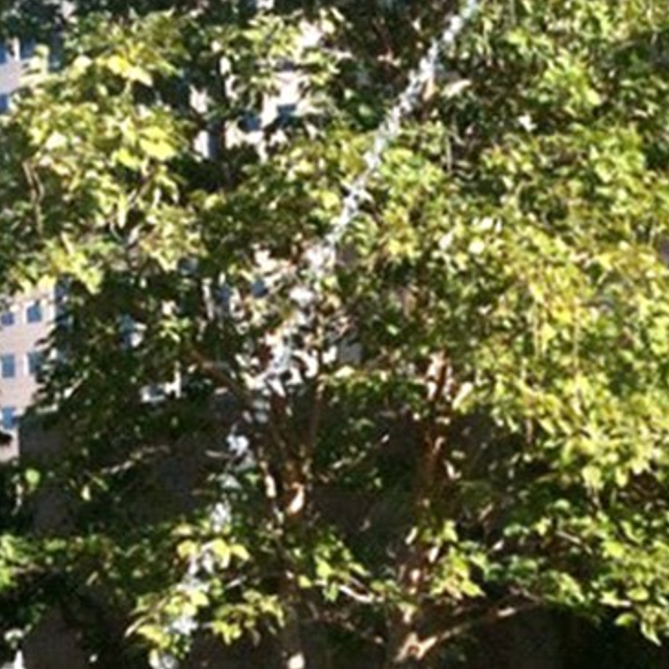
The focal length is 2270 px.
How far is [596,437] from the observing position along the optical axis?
11815 mm

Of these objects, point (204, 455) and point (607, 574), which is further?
point (204, 455)

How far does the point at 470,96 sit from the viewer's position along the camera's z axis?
1389 cm

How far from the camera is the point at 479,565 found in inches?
509

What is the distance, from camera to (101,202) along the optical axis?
39.6 ft

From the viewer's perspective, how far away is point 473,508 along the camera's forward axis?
1288cm

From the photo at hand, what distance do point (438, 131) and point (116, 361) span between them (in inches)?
91.7

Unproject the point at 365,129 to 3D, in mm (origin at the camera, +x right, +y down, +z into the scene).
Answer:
(183, -1185, 13253)

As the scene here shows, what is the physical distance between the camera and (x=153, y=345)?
43.4ft

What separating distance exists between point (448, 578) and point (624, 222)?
2.29 m

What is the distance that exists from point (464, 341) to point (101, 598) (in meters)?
3.66

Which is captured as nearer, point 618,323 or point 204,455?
point 618,323

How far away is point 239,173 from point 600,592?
3378mm

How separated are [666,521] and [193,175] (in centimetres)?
351

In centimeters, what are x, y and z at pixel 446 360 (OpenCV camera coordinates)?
(64, 14, 1292)

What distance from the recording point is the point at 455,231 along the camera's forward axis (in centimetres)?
1210

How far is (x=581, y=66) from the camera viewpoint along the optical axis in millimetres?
13317

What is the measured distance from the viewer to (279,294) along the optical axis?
12869 mm

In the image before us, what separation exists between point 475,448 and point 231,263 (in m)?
2.24

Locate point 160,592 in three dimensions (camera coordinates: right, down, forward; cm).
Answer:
(-96, 142, 1249)

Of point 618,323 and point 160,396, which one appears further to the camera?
point 160,396
